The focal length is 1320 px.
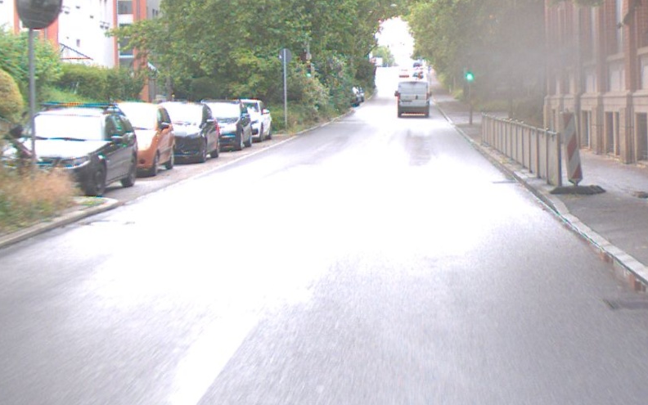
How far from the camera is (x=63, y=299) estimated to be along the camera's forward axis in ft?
36.4

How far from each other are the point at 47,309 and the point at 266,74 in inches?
1704

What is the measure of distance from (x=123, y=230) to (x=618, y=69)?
55.5 ft

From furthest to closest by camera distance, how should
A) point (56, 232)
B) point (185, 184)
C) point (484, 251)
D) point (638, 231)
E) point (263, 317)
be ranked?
point (185, 184) → point (56, 232) → point (638, 231) → point (484, 251) → point (263, 317)

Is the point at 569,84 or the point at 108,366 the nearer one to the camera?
the point at 108,366

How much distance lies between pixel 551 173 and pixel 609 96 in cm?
853

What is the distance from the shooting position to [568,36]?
39516 millimetres

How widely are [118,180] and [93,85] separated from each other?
2873cm

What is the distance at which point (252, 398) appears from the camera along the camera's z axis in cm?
715

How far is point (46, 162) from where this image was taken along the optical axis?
1929 cm

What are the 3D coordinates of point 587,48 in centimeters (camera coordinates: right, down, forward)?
(722, -401, 3561)

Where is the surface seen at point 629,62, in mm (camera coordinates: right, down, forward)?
(6472, -2804, 27479)

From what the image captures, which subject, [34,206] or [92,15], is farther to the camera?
[92,15]

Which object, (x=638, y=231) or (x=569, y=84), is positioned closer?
(x=638, y=231)

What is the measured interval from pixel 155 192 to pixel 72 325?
14354 millimetres

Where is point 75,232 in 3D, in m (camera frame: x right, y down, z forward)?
(-2.99, 0.33, 16.46)

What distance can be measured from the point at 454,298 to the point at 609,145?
21.5 meters

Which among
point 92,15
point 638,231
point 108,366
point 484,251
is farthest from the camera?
point 92,15

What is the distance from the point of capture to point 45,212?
57.4ft

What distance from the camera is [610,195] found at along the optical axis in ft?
65.0

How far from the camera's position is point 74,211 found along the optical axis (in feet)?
59.8

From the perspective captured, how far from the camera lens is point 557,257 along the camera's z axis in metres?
13.6

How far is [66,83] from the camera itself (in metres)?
53.3
